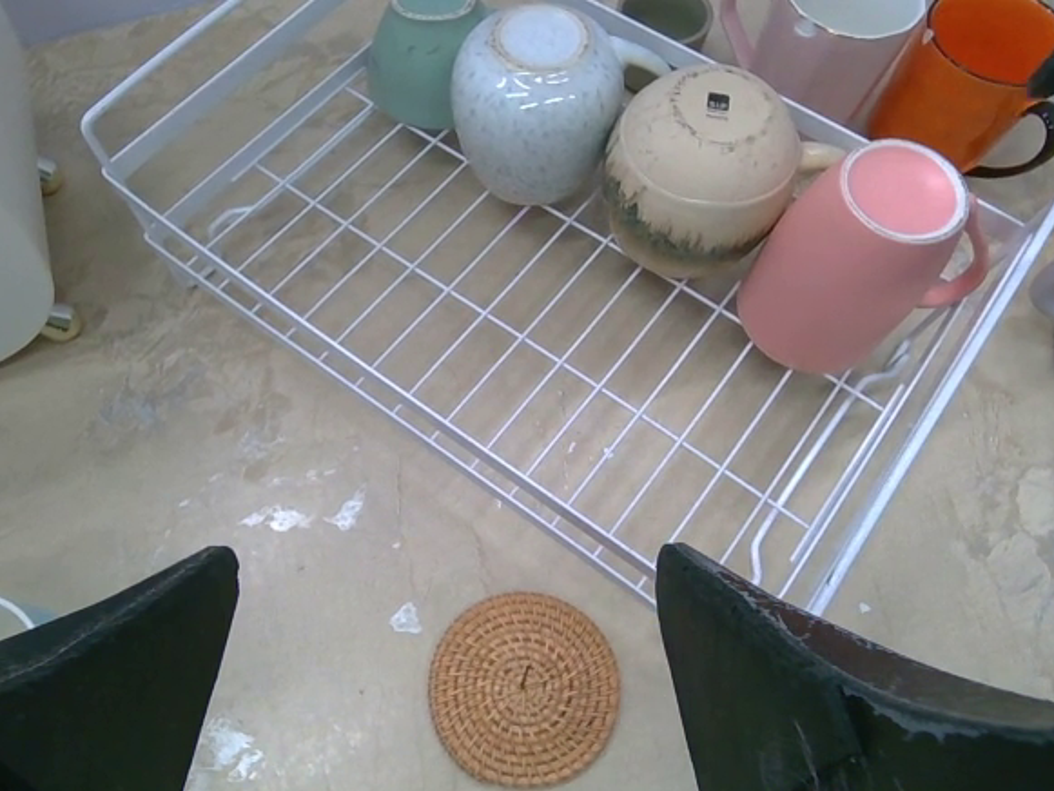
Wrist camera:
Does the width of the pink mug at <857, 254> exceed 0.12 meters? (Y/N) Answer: N.
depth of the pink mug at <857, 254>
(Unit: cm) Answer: Approximately 31.2 centimeters.
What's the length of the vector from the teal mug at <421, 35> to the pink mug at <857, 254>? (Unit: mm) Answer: Approximately 275 millimeters.
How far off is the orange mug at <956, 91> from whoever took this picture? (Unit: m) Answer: Approximately 0.435 meters.
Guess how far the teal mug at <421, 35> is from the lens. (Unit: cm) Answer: Approximately 41.3 centimeters.
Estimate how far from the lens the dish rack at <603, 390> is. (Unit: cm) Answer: Approximately 43.5 centimeters.
